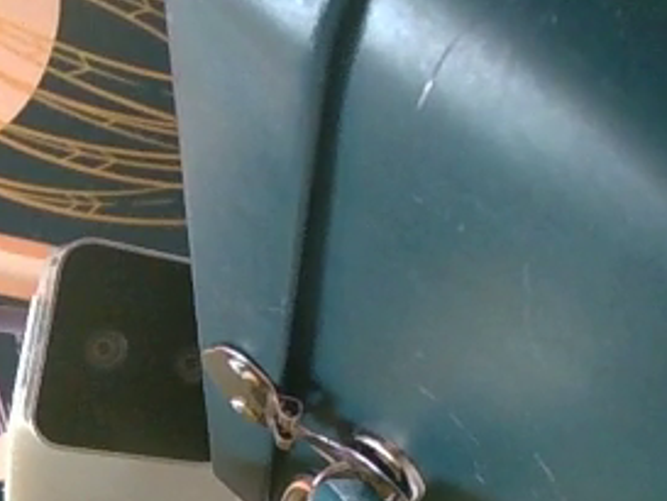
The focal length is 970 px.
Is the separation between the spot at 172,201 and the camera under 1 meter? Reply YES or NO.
YES

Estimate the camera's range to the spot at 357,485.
12.1 centimeters

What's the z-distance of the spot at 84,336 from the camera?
19.8 centimeters

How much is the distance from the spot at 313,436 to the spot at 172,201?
64.2 centimeters

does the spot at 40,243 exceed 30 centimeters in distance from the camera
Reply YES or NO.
YES

